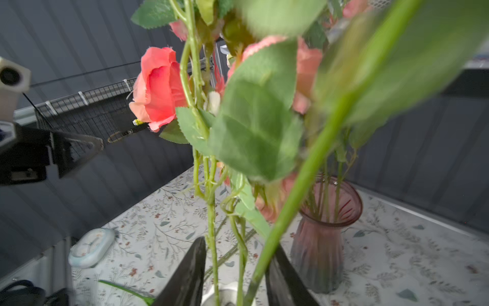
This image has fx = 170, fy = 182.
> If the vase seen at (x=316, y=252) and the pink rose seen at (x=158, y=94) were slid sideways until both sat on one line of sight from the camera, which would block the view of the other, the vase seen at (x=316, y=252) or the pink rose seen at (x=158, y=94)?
The pink rose.
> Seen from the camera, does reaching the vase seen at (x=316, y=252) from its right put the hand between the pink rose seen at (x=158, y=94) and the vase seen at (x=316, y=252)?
No.
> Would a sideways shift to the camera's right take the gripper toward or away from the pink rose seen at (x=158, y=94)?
Away from.
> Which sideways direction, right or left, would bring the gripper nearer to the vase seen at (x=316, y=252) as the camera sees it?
Right.
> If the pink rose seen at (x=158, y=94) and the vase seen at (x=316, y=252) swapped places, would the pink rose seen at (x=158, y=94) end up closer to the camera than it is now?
No.
